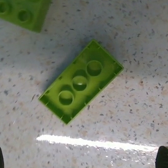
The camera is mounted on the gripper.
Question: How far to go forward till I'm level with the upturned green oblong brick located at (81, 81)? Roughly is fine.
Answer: Still 3 inches.

